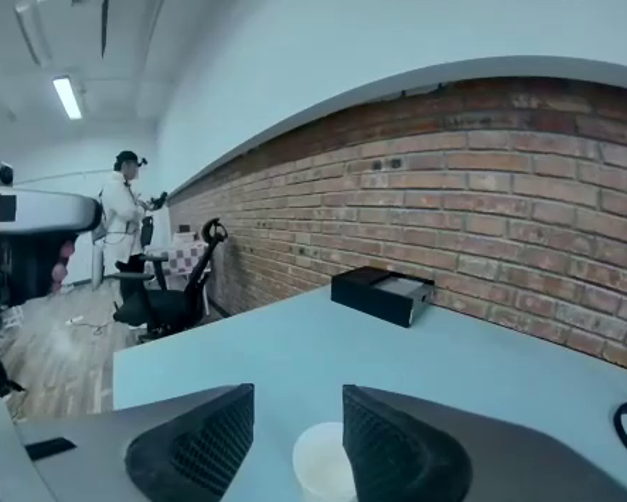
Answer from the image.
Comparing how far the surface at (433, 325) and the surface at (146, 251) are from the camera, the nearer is the surface at (433, 325).
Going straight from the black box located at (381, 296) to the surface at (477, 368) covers 0.275 metres.
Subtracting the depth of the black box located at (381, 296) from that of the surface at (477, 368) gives -0.197 metres.
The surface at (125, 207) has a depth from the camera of 1.460 metres.
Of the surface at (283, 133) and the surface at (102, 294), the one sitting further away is the surface at (102, 294).
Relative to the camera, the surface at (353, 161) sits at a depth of 0.797 metres.
